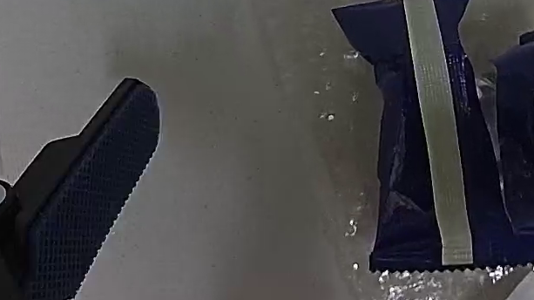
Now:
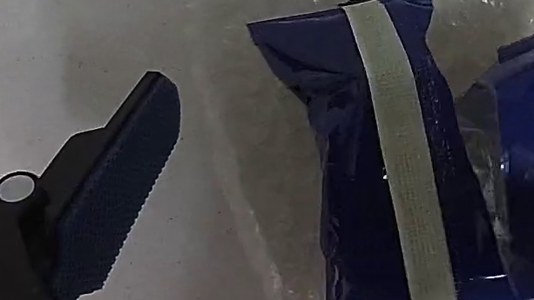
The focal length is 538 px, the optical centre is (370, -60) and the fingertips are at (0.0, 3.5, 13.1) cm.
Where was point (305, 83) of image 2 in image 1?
[372, 53]
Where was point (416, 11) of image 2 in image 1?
[455, 1]
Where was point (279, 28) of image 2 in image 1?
[354, 12]
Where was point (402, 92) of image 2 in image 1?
[436, 65]
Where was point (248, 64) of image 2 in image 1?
[323, 43]
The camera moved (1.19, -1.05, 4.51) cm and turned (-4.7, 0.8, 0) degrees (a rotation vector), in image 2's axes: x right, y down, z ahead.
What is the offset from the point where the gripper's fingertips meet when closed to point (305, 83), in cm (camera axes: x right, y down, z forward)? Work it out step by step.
In image 1: (372, 53)
Lens distortion: small
With the camera's turn undone = (372, 53) rotated by (4.7, -0.8, 0) degrees = (365, 8)
Disparity in y = 8 − 83 = -75 px
Pixels from centre = 8 − (-60) = 68 px
Depth = (focal length × move down − pixels from centre × move ahead) ÷ disparity = (538 × (-1.05) − 68 × 4.51) ÷ (-75) = (-564.9 − 306.68) ÷ (-75) = -871.58 ÷ (-75) = 11.6 cm
Right of the camera ≈ -1.5 cm
Down from the camera ≈ 3.2 cm
Offset = (right, down, depth) − fingertips = (-1.5, 3.2, 11.6) − (0.0, 3.5, 13.1) = (-1.5, -0.3, -1.5) cm
Would the fingertips close on that exact spot? yes
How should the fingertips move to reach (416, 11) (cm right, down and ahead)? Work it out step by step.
In image 1: (455, 1)
Lens distortion: small
With the camera's turn undone = (455, 1) rotated by (4.7, -0.8, 0) degrees = (447, -43)
Disparity in y = -43 − 11 = -54 px
Pixels from centre = -43 − (-60) = 17 px
Depth = (focal length × move down − pixels from centre × move ahead) ÷ disparity = (538 × (-1.05) − 17 × 4.51) ÷ (-54) = (-564.9 − 76.67) ÷ (-54) = -641.57 ÷ (-54) = 11.9 cm
Right of the camera = (x − centre x) × depth ÷ focal length = (416 − 370) × 11.9 ÷ 538 = 1.0 cm
Down from the camera = (y − centre y) × depth ÷ focal length = (11 − (-60)) × 11.9 ÷ 538 = 1.6 cm
Offset = (right, down, depth) − fingertips = (1.0, 1.6, 11.9) − (0.0, 3.5, 13.1) = (1.0, -1.9, -1.2) cm
Would the fingertips close on that exact spot? no
